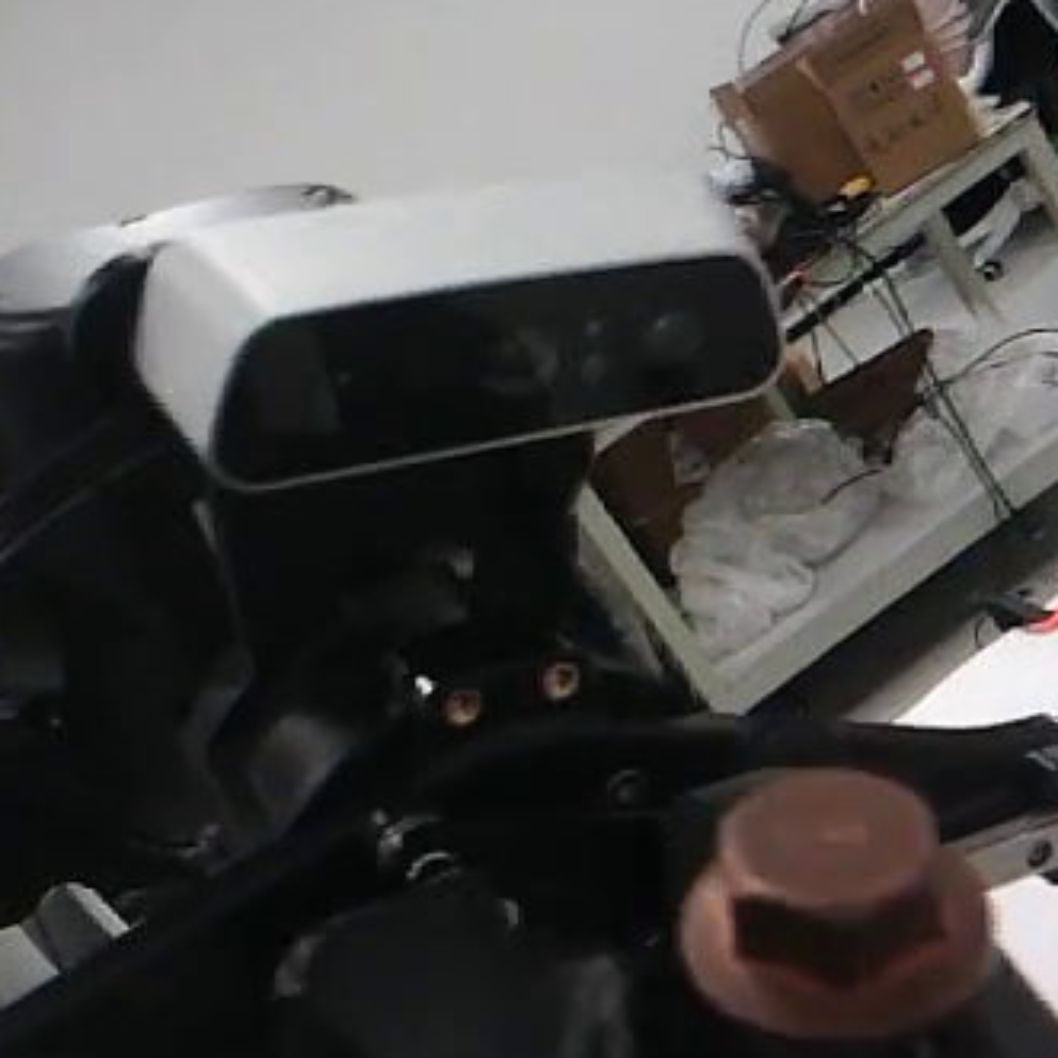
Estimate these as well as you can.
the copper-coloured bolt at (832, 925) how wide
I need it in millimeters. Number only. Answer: 18
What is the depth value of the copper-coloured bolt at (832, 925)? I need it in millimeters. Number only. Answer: 86
